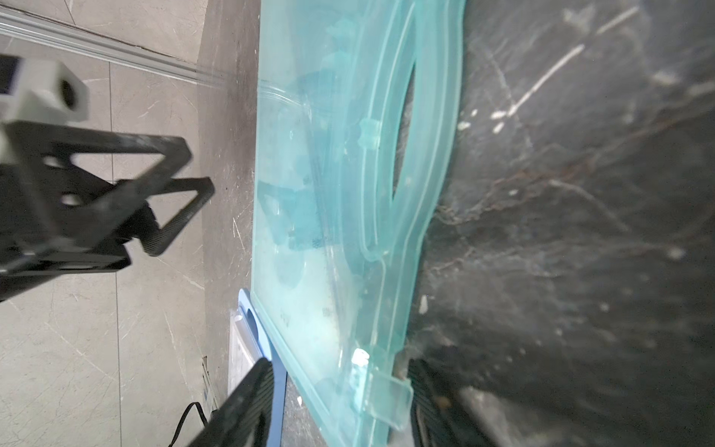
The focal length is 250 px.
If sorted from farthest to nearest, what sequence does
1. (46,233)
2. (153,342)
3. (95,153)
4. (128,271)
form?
(153,342)
(128,271)
(95,153)
(46,233)

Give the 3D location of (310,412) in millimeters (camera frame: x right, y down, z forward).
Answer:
(-30, 111, 158)

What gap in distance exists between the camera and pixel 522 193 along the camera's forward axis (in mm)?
71

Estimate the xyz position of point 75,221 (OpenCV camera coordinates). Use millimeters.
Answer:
(-144, -1, 121)

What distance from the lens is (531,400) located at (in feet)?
0.230

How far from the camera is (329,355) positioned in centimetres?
14.7

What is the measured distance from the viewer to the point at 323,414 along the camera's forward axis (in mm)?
148

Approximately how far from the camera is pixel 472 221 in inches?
3.19

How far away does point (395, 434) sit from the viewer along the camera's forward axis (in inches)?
4.28

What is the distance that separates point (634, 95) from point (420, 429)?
0.100 m

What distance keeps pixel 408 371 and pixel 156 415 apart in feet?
2.741

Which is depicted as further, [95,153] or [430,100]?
[95,153]

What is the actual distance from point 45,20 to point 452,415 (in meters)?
0.886

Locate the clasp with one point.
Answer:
[390, 394]

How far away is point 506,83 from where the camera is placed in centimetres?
7.3

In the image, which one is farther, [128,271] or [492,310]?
[128,271]

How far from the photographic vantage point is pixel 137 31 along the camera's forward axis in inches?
20.66

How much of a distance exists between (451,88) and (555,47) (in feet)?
0.087
